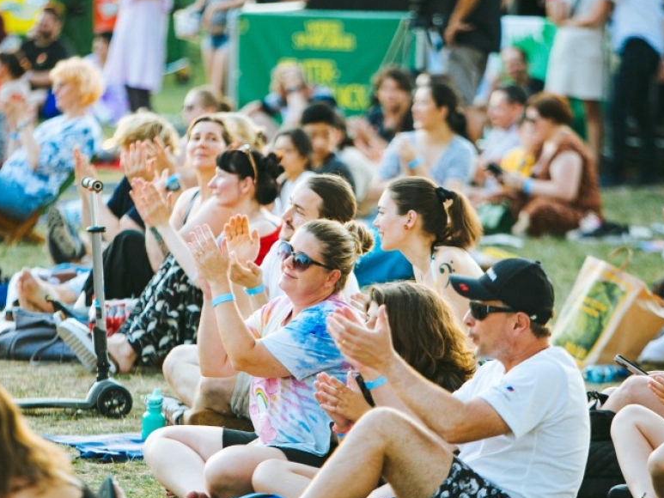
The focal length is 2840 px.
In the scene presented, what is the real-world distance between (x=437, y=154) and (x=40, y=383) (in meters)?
7.00

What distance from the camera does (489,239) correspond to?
21.4 metres

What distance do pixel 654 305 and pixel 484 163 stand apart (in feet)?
25.0

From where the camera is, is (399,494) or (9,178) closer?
(399,494)

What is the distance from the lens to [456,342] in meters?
9.25

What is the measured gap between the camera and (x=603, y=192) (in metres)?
26.3

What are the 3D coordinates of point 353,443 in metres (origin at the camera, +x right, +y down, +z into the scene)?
(0.06, 0.54, 7.94)

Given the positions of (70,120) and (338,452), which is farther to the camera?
(70,120)

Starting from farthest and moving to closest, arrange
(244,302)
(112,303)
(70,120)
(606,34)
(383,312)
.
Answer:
(606,34) → (70,120) → (112,303) → (244,302) → (383,312)

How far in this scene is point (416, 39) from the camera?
1070 inches

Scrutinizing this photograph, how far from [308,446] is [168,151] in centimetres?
702

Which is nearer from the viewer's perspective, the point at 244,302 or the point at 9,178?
the point at 244,302

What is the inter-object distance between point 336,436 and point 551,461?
5.30ft

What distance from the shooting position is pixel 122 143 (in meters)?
16.0

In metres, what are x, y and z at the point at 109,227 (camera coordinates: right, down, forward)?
(-1.25, -0.12, 15.92)

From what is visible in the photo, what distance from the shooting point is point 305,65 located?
27.8 meters

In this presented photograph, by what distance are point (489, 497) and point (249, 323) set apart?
2374 mm

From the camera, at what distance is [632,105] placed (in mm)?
26019

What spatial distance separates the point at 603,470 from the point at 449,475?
2.28 metres

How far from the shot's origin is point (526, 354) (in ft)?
26.9

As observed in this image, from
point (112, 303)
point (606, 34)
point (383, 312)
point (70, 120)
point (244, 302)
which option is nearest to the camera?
point (383, 312)

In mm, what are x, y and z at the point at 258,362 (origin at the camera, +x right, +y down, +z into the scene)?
(-238, 371, 9271)

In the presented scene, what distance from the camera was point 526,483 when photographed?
8260 mm
